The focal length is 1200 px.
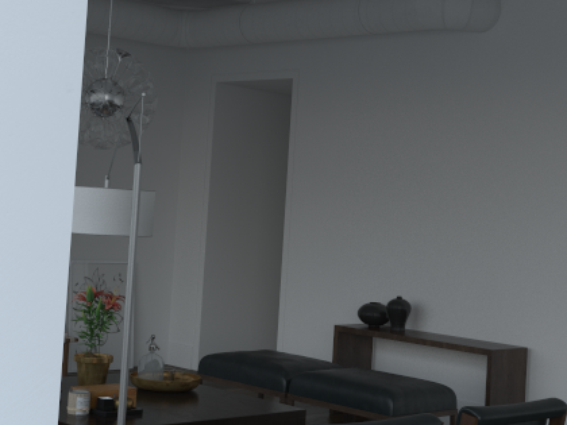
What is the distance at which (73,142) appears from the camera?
1.86m

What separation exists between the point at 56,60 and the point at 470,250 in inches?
257

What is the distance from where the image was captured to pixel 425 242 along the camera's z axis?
843cm

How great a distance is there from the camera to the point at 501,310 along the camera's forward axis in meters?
7.95

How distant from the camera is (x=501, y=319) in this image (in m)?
7.94

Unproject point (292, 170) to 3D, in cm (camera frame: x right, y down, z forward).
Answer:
(7, -33, 944)

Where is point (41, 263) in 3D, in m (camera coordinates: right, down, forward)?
(-0.37, 0.08, 1.84)

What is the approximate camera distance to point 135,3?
9508 millimetres

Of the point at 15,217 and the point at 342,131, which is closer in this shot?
the point at 15,217

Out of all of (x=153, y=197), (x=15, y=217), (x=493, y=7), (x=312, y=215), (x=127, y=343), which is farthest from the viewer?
(x=312, y=215)

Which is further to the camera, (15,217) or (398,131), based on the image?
(398,131)

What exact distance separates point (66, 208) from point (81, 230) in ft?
10.9

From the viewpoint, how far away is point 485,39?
8.11 metres

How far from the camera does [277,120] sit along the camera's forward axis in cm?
1067

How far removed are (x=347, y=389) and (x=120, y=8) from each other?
3943 millimetres

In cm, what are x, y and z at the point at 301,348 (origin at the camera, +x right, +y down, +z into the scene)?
(14, 104, 928)

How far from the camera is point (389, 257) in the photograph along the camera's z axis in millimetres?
8672

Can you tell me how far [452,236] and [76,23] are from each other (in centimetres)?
659

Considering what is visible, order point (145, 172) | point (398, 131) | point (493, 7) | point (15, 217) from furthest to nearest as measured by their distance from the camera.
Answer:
point (145, 172), point (398, 131), point (493, 7), point (15, 217)

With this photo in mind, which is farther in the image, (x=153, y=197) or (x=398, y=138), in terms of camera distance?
(x=398, y=138)

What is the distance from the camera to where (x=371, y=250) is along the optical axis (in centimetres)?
879

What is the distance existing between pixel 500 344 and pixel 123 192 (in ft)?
11.5

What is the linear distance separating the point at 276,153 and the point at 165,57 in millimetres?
1315
